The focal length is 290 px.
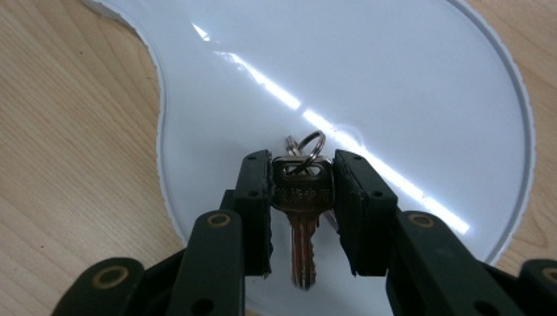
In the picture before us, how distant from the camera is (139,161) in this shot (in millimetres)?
144

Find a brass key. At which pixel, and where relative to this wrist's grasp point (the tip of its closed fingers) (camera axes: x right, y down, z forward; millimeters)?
[300,198], offset (-1, 5, -18)

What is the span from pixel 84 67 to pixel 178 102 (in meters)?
0.06

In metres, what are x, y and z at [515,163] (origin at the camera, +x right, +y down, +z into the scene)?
(0.108, 0.002, 0.128)

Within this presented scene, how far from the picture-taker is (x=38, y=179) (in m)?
0.15

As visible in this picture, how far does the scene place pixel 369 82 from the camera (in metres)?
0.13

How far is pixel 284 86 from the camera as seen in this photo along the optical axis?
0.435 feet

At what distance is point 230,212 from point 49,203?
0.13 m

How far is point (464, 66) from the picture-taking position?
129 mm

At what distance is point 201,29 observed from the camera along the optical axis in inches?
5.20

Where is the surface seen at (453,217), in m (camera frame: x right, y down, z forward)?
(0.081, 0.027, 0.129)

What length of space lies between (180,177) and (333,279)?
0.08 m

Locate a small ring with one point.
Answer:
[311,144]

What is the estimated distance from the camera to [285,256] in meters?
0.12

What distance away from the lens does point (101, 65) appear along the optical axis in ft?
0.48

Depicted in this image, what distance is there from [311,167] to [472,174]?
0.275ft
